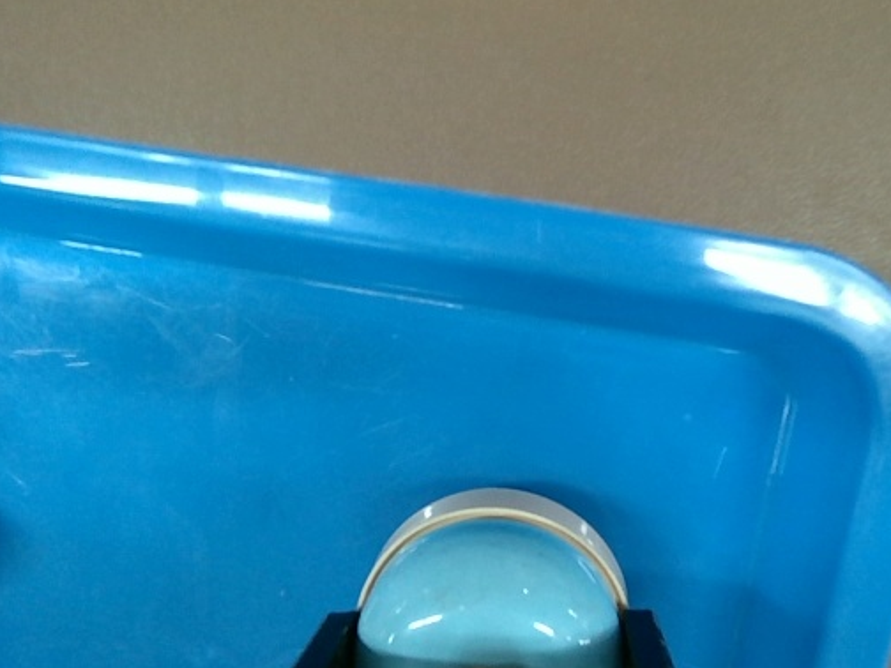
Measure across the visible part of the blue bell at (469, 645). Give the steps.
Physical size ≈ 5.4 cm
Endpoints: (357, 655), (621, 633)
Apparent size = √((621 − 357)² + (655 − 633)²) = 265 px
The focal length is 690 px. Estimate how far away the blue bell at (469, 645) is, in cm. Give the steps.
Depth = focal length × physical size / apparent size = 690 × 5.4 / 265 = 14.1 cm
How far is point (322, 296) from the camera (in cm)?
17.4
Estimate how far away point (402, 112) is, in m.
0.168
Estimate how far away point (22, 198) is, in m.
0.152
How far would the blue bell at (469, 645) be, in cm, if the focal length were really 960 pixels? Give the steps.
Depth = focal length × physical size / apparent size = 960 × 5.4 / 265 = 19.6 cm
